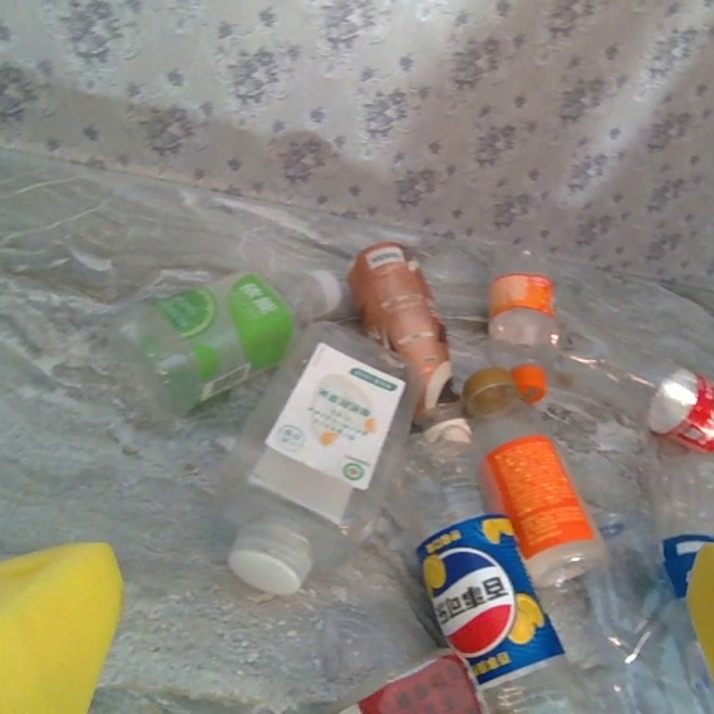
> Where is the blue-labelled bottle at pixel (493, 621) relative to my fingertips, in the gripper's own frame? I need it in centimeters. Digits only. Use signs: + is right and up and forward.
4.6, -17.2, 13.7
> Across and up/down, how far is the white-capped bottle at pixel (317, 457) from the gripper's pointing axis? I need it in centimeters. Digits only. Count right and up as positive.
-4.6, -11.3
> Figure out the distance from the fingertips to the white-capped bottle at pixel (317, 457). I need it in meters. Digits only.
0.229
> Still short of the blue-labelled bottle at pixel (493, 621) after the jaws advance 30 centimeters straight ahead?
No.
